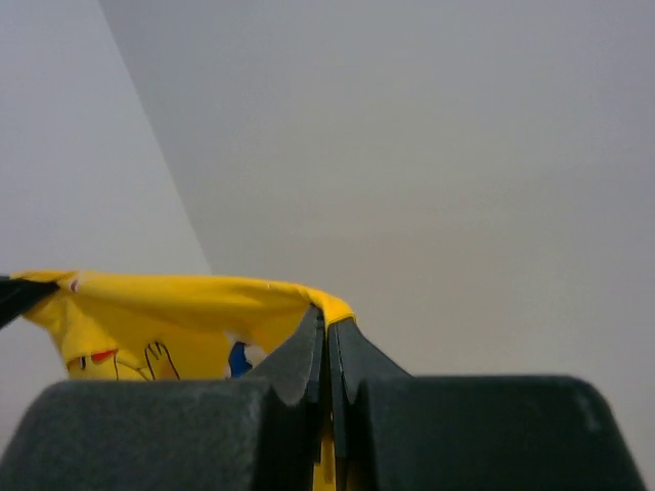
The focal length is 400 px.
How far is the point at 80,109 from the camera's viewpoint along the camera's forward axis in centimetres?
82.0

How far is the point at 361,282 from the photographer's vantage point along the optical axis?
2.462 ft

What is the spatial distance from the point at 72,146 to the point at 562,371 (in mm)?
975

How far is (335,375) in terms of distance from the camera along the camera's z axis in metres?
0.082

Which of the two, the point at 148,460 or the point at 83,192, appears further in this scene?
the point at 83,192

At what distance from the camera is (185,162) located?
0.910m

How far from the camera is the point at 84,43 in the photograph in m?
0.825

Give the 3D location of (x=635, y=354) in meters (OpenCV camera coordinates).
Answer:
(0.393, 0.138, 0.516)

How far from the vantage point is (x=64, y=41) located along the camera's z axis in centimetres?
79.7

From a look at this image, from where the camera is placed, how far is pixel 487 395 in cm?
3.3

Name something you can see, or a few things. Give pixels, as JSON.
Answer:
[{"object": "pillowcase", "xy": [154, 317]}]

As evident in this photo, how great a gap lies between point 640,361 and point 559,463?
2.074 ft

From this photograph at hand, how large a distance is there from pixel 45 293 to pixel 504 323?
24.55 inches

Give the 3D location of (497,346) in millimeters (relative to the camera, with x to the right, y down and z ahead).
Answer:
(262, 155, 634)

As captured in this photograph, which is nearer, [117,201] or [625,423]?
[625,423]

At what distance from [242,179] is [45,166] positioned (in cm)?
37.5

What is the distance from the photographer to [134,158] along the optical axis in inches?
35.80

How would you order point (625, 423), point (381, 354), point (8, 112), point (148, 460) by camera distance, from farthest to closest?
point (8, 112) → point (625, 423) → point (381, 354) → point (148, 460)
